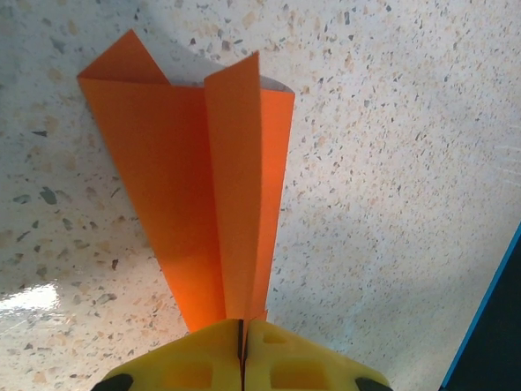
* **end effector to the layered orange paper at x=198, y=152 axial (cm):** 4
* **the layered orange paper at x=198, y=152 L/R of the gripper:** left
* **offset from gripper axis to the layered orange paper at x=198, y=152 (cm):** left by 1; up by 4
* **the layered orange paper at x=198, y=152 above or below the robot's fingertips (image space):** above
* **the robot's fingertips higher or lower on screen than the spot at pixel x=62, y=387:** higher
